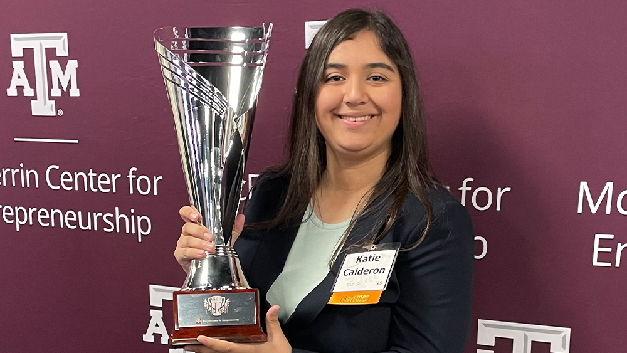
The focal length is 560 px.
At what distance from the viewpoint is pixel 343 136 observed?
1022 millimetres

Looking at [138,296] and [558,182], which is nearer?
[558,182]

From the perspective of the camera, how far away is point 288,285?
3.42 ft

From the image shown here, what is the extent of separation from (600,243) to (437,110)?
46cm

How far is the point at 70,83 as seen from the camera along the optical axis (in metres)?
1.60

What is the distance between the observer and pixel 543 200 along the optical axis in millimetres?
1251

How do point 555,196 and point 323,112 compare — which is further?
point 555,196

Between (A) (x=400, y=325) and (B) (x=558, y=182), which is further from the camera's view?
(B) (x=558, y=182)

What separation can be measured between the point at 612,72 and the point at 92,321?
61.5 inches

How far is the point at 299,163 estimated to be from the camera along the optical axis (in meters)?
1.15

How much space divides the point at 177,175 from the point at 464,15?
851 mm

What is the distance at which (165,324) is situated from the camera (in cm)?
163

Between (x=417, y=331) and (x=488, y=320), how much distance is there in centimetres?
45

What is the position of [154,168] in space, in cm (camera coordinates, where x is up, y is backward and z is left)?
(2, -157, 44)

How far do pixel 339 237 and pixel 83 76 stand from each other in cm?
98

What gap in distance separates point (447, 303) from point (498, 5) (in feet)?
2.22

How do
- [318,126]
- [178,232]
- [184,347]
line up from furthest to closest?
[178,232]
[318,126]
[184,347]

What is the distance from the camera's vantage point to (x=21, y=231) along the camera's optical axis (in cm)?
176

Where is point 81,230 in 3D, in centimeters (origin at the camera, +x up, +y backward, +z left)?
(-16, -170, 70)

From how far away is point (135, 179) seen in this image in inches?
62.9

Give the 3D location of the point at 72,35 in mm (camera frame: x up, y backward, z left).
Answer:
(394, -1577, 674)

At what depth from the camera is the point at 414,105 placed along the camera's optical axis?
1027 mm

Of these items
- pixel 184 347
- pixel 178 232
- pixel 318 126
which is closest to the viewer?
pixel 184 347
